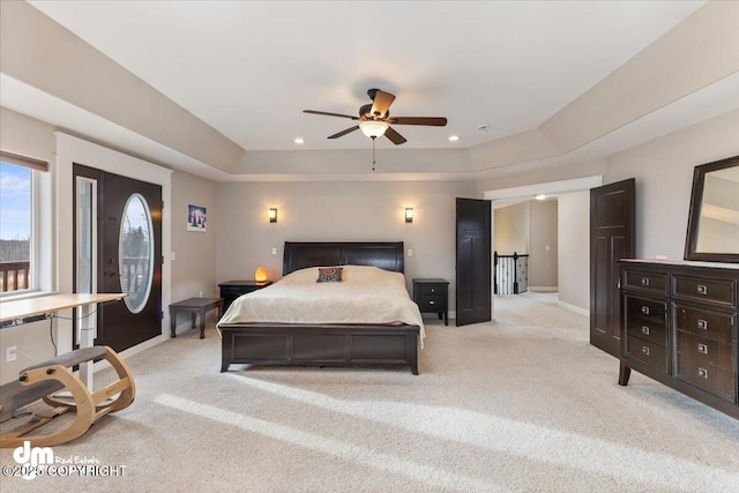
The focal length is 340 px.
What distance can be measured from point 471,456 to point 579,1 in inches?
121

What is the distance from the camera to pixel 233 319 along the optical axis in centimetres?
375

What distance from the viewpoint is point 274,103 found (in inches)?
147

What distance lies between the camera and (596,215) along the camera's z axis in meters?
4.59

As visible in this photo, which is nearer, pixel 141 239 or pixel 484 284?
pixel 141 239

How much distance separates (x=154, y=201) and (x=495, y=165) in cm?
510

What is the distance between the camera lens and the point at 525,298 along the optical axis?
27.7ft

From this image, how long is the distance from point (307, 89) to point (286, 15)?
110 cm

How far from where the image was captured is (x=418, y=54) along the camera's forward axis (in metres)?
2.76

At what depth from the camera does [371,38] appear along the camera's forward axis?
2.54 meters

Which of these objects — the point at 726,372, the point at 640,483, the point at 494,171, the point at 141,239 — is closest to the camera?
the point at 640,483

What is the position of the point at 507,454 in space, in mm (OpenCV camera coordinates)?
(940, 1416, 2289)

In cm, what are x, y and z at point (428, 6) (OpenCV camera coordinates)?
(39, -157, 220)

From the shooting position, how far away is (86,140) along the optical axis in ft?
11.9

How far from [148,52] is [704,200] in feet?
16.7

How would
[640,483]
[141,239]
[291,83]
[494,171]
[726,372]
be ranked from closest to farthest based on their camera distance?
[640,483], [726,372], [291,83], [141,239], [494,171]

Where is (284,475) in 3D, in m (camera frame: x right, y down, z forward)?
(-0.53, 1.43, 2.10)

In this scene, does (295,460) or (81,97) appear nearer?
(295,460)

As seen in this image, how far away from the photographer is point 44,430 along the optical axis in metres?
2.56

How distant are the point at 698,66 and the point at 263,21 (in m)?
3.16

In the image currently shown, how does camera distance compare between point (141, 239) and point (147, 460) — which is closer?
point (147, 460)

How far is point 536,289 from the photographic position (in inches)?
375

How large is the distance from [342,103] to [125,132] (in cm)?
227
